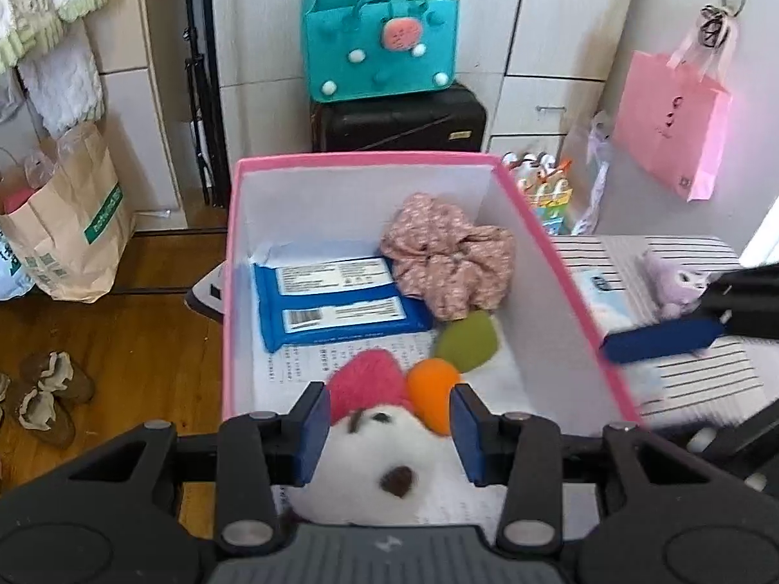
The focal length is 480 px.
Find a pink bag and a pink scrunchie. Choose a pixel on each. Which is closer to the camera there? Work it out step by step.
Pink bag: at (673, 110), depth ≈ 88.4 cm
Pink scrunchie: at (455, 265), depth ≈ 35.3 cm
Comparison: 35.3 < 88.4
Closer to the camera: pink scrunchie
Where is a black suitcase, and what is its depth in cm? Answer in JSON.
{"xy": [448, 119], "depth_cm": 92.6}
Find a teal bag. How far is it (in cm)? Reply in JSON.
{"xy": [377, 41], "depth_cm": 80.1}
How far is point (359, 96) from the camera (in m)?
0.89
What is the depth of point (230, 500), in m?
0.07
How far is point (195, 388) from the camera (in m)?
1.02
